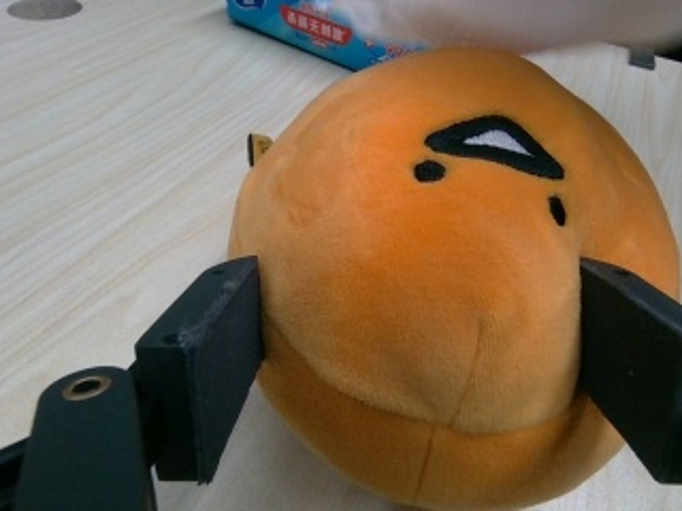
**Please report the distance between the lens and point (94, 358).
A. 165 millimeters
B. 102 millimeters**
A

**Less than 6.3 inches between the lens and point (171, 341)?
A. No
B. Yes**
B

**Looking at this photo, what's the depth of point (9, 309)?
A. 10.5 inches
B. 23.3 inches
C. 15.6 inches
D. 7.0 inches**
D

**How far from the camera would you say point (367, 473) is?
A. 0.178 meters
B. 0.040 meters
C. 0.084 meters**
C

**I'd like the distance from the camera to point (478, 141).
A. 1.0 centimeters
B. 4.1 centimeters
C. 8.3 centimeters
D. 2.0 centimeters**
C

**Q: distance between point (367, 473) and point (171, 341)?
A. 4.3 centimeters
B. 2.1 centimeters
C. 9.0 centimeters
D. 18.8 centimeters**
A

